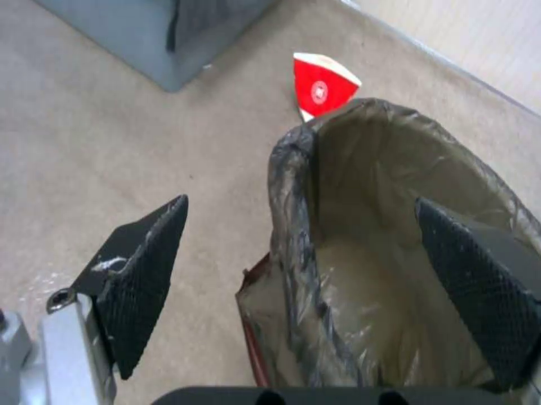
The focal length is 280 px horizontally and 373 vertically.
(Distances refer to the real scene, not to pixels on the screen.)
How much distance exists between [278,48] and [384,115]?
1.800ft

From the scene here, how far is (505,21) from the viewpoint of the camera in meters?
0.87

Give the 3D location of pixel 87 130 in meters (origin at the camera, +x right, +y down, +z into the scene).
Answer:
(-0.303, -0.095, 0.455)

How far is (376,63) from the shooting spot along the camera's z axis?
2.730 ft

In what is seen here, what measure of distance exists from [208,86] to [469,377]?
55.8 cm

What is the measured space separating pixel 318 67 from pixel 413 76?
45.6 cm

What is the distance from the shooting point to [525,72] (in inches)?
36.22

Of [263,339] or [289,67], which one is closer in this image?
[263,339]

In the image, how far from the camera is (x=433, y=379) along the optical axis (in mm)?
315

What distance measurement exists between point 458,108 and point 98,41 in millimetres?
962

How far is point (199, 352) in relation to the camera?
0.34 m

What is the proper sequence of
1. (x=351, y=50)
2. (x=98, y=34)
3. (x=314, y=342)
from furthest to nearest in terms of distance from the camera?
(x=351, y=50) > (x=98, y=34) > (x=314, y=342)

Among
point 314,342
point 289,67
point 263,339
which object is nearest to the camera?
point 314,342

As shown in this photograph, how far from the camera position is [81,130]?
452 mm

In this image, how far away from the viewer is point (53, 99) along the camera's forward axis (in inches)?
18.40

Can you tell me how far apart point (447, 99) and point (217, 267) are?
82.3cm

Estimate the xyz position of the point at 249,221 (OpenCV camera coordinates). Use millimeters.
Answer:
(-34, 18, 461)

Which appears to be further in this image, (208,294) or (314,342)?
(208,294)

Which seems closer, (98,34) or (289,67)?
(98,34)

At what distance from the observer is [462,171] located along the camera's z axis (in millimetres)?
267

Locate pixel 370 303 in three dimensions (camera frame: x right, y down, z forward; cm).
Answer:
(12.8, 9.2, 35.1)

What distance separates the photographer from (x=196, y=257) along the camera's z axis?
401 mm

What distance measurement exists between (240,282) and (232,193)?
0.413 feet
